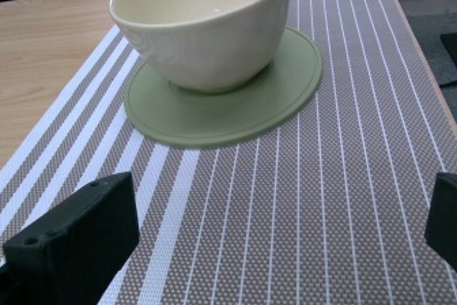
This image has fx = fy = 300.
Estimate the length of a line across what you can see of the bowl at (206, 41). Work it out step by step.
Real span ≈ 9.0 cm
Opposite edges: (133, 46), (276, 46)
Span in pixels = 276 - 133 = 143 px
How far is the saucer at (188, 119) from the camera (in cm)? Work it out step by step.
Real span ≈ 14.7 cm
Opposite edges: (129, 119), (321, 69)
Span in pixels = sqrt((321 - 129)^2 + (119 - 69)^2) = 198 px
Depth = focal length * real span / span in pixels = 300 * 14.7 / 198 = 22.3 cm
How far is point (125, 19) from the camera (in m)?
0.198
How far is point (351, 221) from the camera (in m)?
0.147
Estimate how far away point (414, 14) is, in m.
1.492
